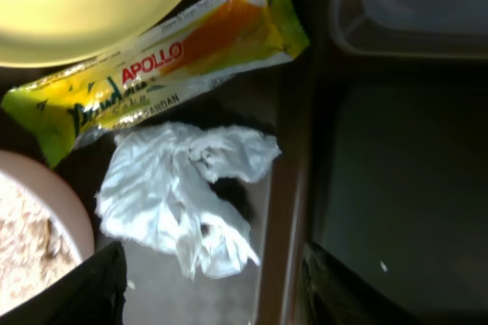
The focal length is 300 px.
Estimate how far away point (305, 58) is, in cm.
14.8
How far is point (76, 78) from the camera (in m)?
0.132
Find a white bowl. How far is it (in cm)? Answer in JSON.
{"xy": [50, 192], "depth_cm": 12.4}
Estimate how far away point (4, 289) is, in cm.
15.2
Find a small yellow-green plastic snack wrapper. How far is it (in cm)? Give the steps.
Location: (236, 34)
Edge pixels: (26, 127), (293, 8)
Apparent span = sqrt((293 - 26)^2 + (127 - 8)^2) = 292 px
Actual span: about 13.5 cm
Distance = focal length * actual span / apparent span = 300 * 13.5 / 292 = 13.9 cm
